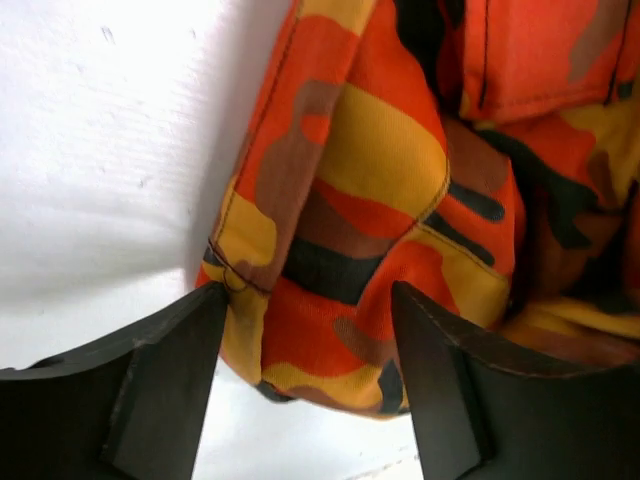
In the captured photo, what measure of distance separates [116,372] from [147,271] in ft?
0.272

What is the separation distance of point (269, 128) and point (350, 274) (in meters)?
0.066

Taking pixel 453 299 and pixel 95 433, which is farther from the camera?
pixel 453 299

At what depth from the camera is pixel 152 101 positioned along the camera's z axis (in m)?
0.123

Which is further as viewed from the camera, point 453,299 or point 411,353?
point 453,299

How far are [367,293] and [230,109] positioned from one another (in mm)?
90

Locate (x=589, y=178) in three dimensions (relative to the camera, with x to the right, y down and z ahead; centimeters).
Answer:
(9.9, -2.5, 14.4)

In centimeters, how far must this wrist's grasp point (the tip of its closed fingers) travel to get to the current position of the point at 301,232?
2.1

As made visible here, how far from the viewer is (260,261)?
131 millimetres

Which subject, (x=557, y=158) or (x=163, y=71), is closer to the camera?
(x=163, y=71)

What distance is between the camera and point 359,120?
12.4 centimetres

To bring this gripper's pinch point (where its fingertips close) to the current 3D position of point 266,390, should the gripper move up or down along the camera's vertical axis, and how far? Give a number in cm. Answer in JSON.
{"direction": "down", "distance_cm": 4.4}

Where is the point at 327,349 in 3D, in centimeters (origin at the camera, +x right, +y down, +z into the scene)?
(0.2, 4.3, 16.4)

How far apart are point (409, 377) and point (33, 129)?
0.425 ft

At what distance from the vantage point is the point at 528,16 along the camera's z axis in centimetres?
12.1

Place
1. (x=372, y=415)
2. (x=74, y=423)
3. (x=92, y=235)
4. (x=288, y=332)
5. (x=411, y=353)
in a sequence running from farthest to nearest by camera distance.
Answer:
1. (x=372, y=415)
2. (x=288, y=332)
3. (x=92, y=235)
4. (x=411, y=353)
5. (x=74, y=423)

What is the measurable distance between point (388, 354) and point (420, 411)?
0.072 metres

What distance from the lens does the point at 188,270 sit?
0.510 feet

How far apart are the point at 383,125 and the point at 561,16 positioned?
2.58 inches

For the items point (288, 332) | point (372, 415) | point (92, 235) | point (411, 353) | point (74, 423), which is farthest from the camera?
point (372, 415)

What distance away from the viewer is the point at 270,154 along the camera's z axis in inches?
4.89

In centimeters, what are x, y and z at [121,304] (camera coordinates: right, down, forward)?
(-7.6, 2.2, 14.6)

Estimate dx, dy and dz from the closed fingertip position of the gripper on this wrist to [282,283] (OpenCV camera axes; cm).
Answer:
(-1.1, -0.1, 1.1)

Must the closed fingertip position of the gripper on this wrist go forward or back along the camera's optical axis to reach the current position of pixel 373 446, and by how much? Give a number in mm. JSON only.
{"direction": "forward", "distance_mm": 153}

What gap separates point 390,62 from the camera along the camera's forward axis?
12.4 cm

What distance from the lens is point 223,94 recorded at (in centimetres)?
13.4

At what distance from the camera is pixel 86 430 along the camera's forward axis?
6.1 centimetres
